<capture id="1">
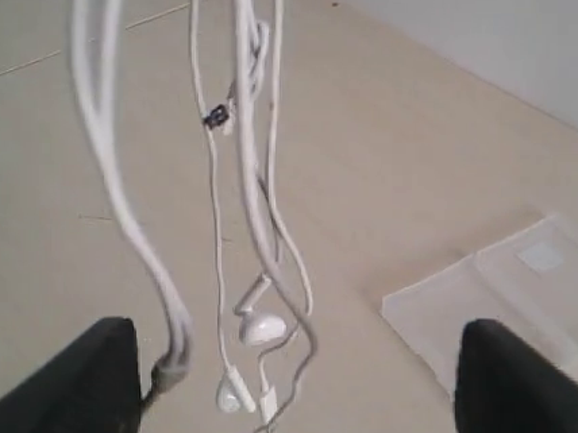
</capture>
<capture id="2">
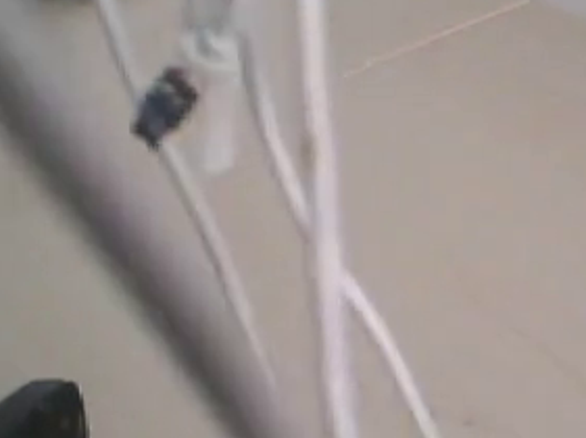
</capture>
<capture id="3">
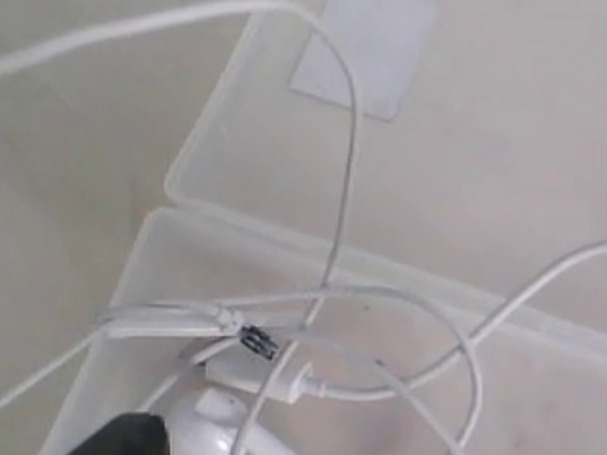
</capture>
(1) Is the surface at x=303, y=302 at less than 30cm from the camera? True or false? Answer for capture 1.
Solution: False.
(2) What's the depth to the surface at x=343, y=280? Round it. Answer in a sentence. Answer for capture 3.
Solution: The surface at x=343, y=280 sits about 19cm away.
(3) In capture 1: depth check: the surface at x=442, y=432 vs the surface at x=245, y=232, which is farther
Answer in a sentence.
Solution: The surface at x=245, y=232 is farther.
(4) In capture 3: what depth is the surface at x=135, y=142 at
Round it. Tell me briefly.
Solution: About 21cm.
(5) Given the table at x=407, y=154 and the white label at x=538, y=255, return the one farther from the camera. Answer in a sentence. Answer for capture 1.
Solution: The table is the farther one.
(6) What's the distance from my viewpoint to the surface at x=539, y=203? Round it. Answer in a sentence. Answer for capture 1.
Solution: It's 59cm away.
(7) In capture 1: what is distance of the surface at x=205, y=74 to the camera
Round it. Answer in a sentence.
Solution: I'd say 74cm.
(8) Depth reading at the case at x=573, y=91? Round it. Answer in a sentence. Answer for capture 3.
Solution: The depth is 20cm.
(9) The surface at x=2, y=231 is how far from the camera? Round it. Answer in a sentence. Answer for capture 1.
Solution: It's 58cm away.
